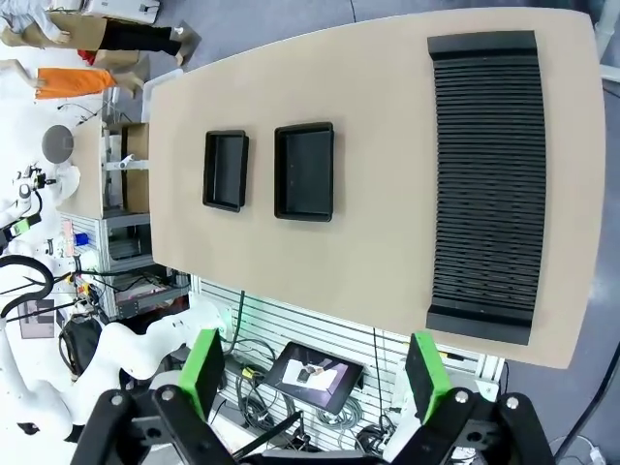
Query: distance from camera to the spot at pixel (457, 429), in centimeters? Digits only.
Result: 7.8
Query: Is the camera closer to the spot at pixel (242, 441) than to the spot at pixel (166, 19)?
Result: Yep
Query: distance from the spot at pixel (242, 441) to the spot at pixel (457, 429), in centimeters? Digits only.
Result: 132.6
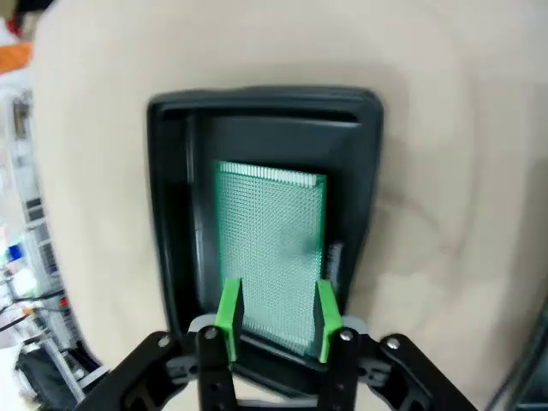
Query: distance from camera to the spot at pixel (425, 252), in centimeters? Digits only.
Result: 14.6
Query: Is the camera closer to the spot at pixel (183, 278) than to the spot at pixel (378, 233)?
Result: Nope
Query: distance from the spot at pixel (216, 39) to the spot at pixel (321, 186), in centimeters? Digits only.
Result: 11.5
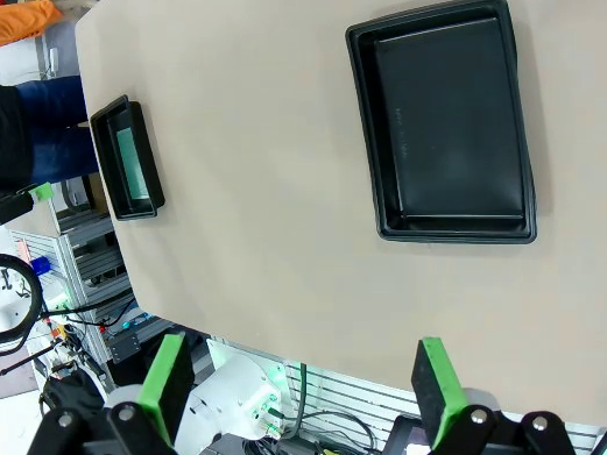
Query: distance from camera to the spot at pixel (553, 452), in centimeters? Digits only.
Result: 7.5
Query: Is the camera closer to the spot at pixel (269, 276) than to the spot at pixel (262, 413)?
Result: Yep
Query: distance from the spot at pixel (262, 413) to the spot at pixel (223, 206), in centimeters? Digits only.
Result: 48.5
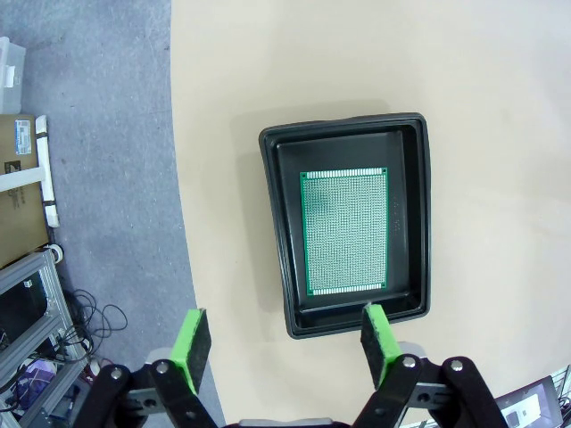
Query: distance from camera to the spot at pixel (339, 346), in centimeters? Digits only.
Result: 32.6
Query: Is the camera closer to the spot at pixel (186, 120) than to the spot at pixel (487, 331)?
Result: Yep
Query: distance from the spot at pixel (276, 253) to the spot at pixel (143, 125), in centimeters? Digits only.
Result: 99.8
